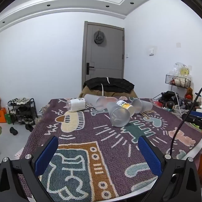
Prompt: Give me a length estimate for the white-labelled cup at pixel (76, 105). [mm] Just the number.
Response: 114

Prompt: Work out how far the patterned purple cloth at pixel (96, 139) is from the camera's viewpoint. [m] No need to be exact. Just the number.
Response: 0.31

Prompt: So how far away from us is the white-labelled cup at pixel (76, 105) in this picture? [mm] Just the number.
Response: 515

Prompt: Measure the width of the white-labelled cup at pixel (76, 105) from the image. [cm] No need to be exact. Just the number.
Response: 7

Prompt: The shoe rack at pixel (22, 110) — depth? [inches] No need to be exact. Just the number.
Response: 59

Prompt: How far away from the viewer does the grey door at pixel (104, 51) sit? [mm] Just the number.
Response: 1702

